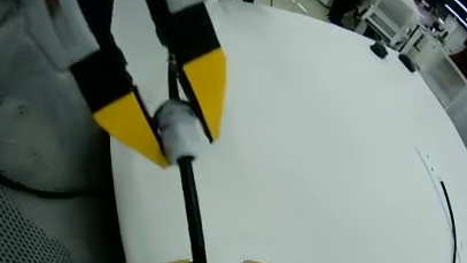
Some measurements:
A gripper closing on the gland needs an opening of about 2.0 cm.
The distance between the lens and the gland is 11.4 cm.
